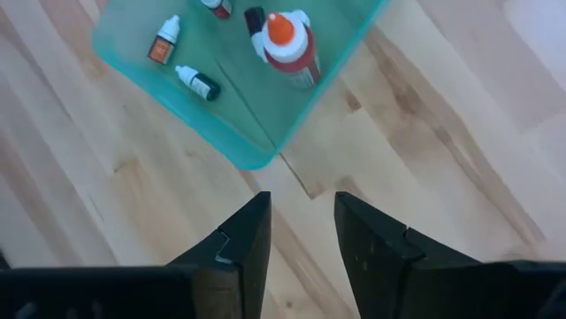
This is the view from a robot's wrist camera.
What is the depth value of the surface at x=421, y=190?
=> 253 mm
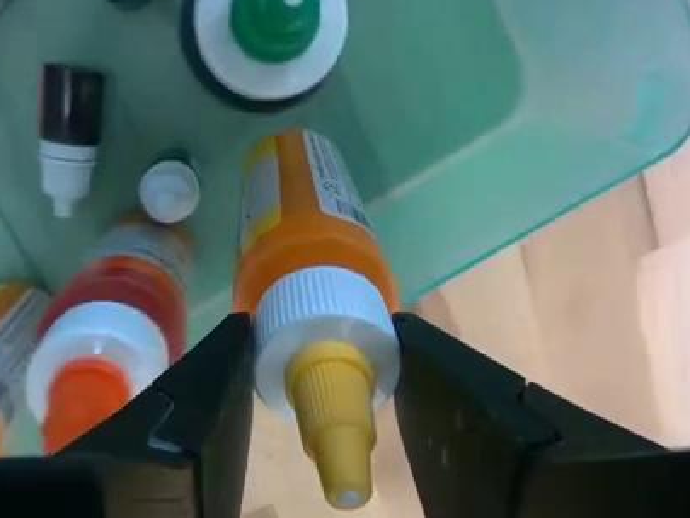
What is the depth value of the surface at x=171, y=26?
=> 176 mm
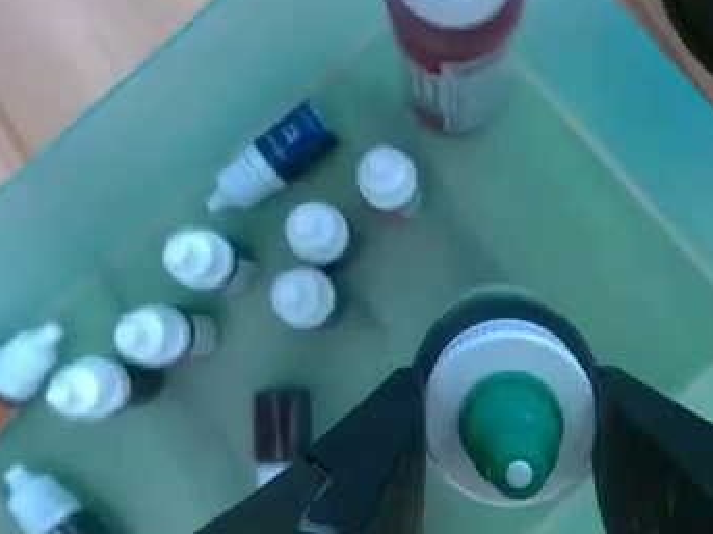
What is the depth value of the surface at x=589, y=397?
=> 98 mm
